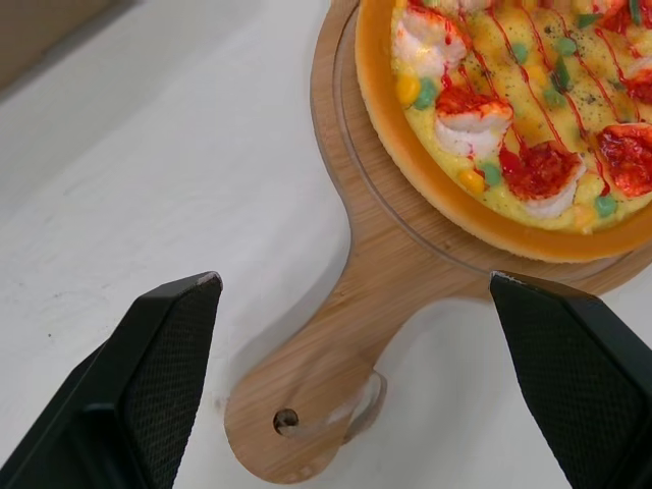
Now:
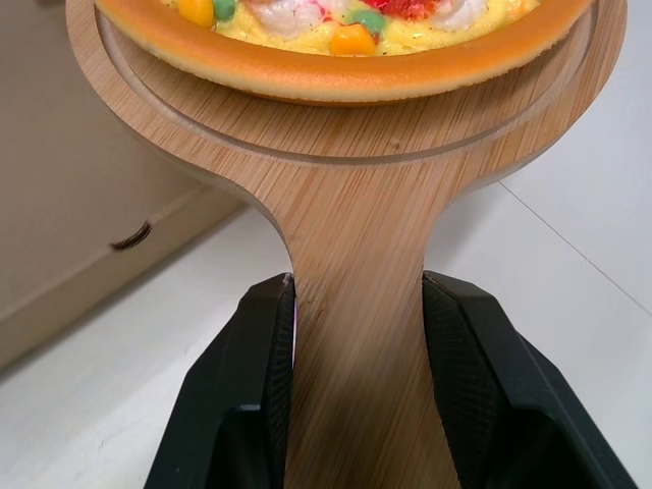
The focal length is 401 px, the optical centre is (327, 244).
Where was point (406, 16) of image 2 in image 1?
moved
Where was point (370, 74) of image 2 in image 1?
moved
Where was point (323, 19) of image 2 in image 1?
moved
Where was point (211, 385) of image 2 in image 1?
on the gripper
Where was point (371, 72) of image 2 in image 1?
moved
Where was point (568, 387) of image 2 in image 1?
on the gripper
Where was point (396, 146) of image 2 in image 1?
moved
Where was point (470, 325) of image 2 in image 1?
on the gripper
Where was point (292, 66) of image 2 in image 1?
moved
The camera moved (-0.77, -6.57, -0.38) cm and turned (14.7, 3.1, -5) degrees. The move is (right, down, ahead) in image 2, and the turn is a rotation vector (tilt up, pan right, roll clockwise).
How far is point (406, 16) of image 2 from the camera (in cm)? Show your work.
Match in image 1: it moved, so can't triangulate
Depth ≈ 10.7 cm
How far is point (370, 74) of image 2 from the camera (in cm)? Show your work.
Match in image 1: it moved, so can't triangulate
Depth ≈ 9.2 cm
